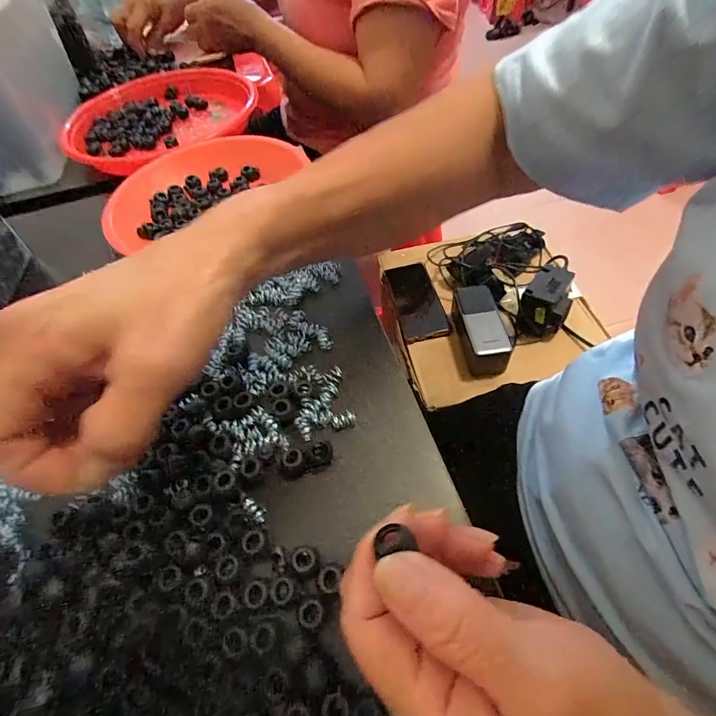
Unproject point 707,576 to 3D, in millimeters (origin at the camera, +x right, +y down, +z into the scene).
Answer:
(193, 121, 213)

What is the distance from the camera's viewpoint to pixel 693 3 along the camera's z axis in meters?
0.17

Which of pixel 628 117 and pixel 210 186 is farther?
pixel 210 186

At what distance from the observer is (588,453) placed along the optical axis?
0.30 meters

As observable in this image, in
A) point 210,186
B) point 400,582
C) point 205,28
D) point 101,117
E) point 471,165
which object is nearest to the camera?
point 400,582

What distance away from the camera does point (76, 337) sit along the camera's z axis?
13.8 centimetres

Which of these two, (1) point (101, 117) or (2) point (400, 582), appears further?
(1) point (101, 117)

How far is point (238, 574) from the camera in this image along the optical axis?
0.642ft

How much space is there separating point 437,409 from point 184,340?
427 mm

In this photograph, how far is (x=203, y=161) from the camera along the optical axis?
1.371 feet

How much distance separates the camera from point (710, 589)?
0.21 meters

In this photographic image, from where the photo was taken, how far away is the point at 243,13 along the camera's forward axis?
0.63 meters

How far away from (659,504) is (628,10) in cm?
27.2

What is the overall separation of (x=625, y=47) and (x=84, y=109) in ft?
2.05

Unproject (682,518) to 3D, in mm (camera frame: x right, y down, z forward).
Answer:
(191, 94, 227)

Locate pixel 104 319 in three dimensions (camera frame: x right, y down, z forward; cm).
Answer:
(-9.2, -1.4, 14.0)

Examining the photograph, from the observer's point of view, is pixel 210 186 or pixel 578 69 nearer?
pixel 578 69

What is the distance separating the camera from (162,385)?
5.69 inches

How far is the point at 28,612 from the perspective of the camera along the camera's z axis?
0.604ft

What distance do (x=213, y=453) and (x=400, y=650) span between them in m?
0.15

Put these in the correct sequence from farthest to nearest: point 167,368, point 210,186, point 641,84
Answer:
point 210,186
point 641,84
point 167,368

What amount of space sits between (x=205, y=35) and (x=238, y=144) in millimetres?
408

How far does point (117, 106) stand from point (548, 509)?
2.382 ft
